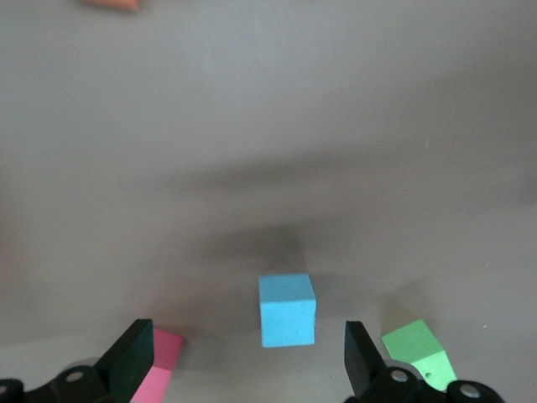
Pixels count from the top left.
I'm curious how wide the blue block is.
(A) 6.0 cm
(B) 3.0 cm
(C) 8.6 cm
(D) 4.2 cm
A
What's the camera depth reading for the blue block?
(A) 35.1 cm
(B) 20.1 cm
A
